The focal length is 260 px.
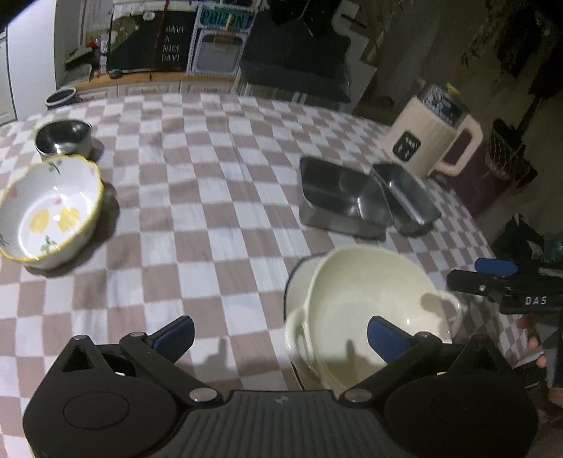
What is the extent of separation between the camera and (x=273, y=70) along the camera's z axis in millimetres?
1500

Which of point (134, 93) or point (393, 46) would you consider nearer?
point (134, 93)

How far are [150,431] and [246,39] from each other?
2.027 m

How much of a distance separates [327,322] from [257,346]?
0.077m

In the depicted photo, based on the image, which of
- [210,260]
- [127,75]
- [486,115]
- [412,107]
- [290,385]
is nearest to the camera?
[290,385]

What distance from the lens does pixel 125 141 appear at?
0.321 m

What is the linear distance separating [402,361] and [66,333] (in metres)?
0.264

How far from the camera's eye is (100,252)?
229 millimetres

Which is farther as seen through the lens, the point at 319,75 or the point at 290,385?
the point at 319,75

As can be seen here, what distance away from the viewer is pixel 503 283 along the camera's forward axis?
163mm

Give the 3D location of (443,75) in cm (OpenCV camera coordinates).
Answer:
(160.7, -179.7, 175.4)

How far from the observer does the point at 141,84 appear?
1374 mm

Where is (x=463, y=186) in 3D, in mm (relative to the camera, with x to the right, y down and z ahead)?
(1399, -541, 1609)

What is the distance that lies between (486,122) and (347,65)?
1305 millimetres

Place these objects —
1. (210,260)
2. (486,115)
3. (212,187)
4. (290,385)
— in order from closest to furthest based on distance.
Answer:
(290,385), (210,260), (212,187), (486,115)

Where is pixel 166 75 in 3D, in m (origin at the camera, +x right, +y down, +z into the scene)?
(-0.829, -1.305, 1.430)

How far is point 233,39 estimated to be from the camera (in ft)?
4.343

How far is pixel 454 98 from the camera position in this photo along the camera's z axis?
38.0cm

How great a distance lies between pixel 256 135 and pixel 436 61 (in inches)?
108.61

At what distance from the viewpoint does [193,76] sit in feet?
4.923

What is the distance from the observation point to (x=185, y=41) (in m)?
1.262

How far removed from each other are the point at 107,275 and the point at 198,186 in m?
0.159

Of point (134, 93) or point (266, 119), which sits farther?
point (134, 93)
